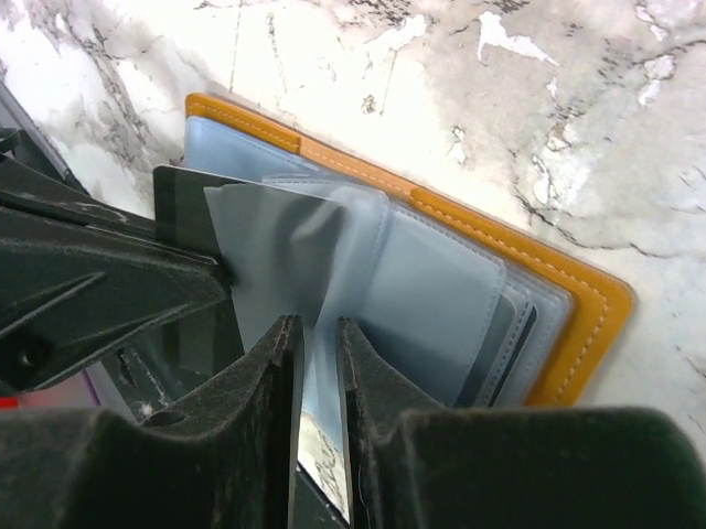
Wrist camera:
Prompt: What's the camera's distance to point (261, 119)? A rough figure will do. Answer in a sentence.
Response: The distance from the camera to point (261, 119) is 0.16 m.

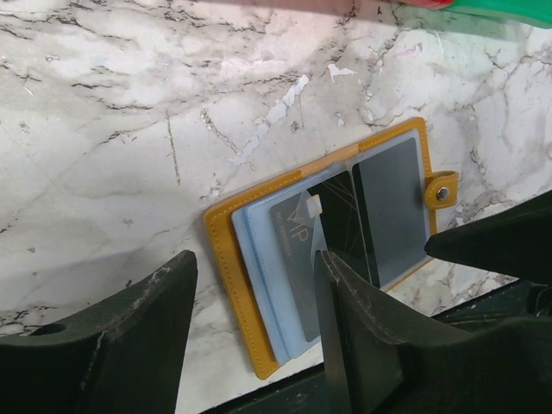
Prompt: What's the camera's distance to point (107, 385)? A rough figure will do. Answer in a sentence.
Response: The distance from the camera to point (107, 385) is 0.07 m.

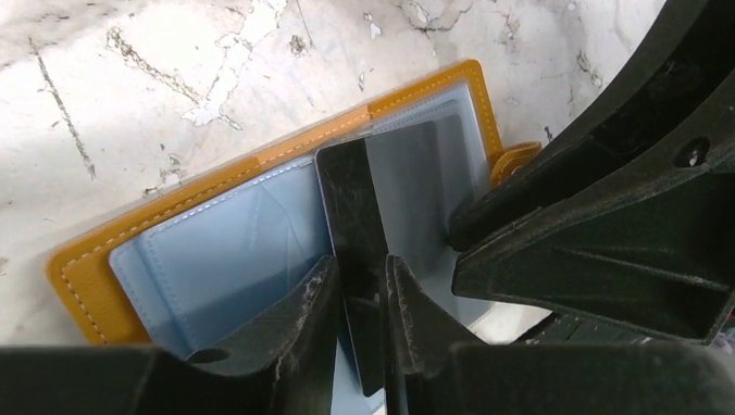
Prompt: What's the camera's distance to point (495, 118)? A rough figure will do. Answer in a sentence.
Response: The distance from the camera to point (495, 118) is 0.20 m.

